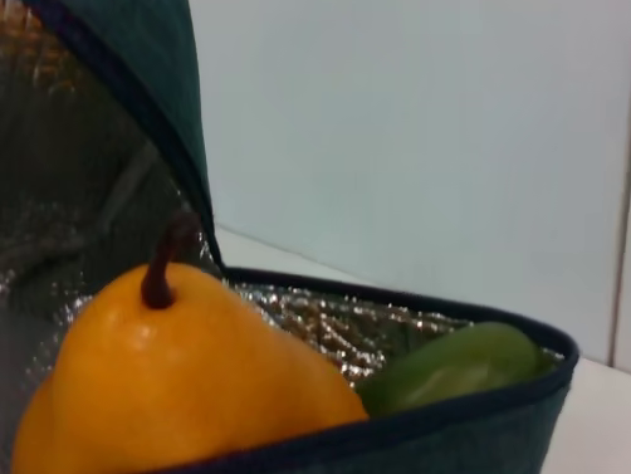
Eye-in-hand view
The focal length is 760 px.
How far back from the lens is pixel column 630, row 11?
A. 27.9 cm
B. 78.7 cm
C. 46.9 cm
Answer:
A
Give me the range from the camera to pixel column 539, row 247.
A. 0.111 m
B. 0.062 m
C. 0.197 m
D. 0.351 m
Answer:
D
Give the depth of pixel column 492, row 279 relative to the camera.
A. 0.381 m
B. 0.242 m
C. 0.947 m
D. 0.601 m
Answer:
A
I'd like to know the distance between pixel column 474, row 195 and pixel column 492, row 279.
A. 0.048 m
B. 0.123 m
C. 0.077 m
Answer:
A
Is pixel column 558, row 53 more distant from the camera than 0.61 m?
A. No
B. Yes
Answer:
A
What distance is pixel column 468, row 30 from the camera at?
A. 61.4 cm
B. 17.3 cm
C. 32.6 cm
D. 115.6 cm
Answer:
C
